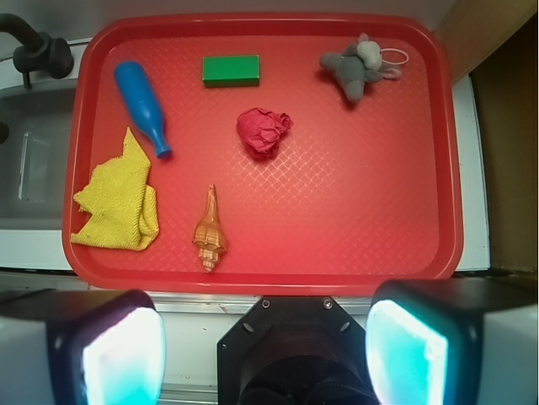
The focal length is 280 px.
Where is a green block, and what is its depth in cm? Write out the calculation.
Location: (232, 71)
Edge pixels: (202, 72), (259, 70)
Size in pixels = √((259 - 202)² + (72 - 70)²) = 57 px
Real size ≈ 6.4 cm
Distance from the camera = focal length × real size / size in pixels = 280 × 6.4 / 57 = 31.4 cm
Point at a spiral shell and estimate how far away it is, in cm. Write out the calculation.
Location: (209, 230)
Edge pixels: (194, 231), (220, 226)
Size in pixels = √((220 - 194)² + (231 - 226)²) = 26 px
Real size ≈ 2.7 cm
Distance from the camera = focal length × real size / size in pixels = 280 × 2.7 / 26 = 29.1 cm
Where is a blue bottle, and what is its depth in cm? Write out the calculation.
Location: (141, 106)
Edge pixels: (130, 116), (159, 103)
Size in pixels = √((159 - 130)² + (116 - 103)²) = 32 px
Real size ≈ 3.4 cm
Distance from the camera = focal length × real size / size in pixels = 280 × 3.4 / 32 = 29.8 cm
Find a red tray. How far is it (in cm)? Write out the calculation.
Location: (379, 211)
Edge pixels: (70, 152), (456, 156)
Size in pixels = √((456 - 70)² + (156 - 152)²) = 386 px
Real size ≈ 42.6 cm
Distance from the camera = focal length × real size / size in pixels = 280 × 42.6 / 386 = 30.9 cm
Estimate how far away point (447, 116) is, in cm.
29.3
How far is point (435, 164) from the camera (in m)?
0.30
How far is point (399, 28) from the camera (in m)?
0.31
